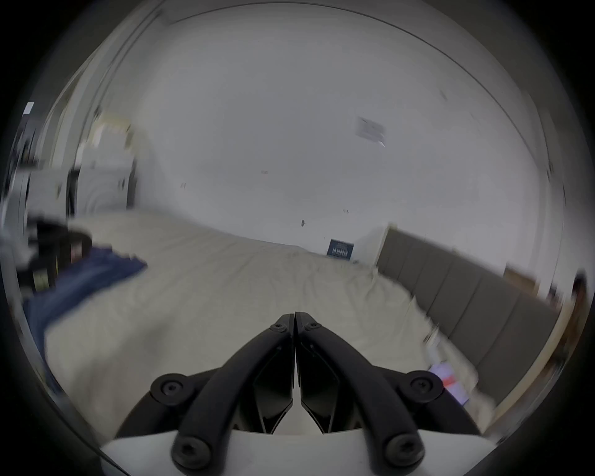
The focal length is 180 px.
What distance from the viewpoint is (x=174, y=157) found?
1.112 m

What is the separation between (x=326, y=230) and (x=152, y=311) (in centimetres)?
109.5

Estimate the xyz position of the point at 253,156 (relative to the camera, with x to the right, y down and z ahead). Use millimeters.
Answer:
(-305, -572, 1122)

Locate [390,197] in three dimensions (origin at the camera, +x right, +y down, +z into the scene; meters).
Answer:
(0.682, -0.299, 1.165)

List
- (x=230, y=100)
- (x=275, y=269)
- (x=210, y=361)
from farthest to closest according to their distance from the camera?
(x=230, y=100) → (x=275, y=269) → (x=210, y=361)

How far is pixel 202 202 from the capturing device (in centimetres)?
119.0

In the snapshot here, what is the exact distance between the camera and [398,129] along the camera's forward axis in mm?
1049

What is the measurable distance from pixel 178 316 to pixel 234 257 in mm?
433

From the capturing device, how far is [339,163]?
3.692ft

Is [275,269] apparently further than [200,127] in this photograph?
No

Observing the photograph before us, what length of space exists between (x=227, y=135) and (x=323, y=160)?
727 mm

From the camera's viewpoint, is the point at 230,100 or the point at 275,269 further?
the point at 230,100

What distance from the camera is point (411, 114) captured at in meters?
1.009

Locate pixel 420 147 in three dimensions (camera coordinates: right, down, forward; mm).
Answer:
(990, -733, 1070)

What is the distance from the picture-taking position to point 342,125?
106.4cm

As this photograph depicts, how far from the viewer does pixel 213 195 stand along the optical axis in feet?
3.869

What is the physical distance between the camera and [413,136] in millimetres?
1055

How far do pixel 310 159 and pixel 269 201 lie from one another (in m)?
0.406

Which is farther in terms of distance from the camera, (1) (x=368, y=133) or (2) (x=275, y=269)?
(1) (x=368, y=133)

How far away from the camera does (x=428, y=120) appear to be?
1.009 meters

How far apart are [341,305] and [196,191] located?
1.252m

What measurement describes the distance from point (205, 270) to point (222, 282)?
9.6 cm

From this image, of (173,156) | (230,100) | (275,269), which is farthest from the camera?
(173,156)
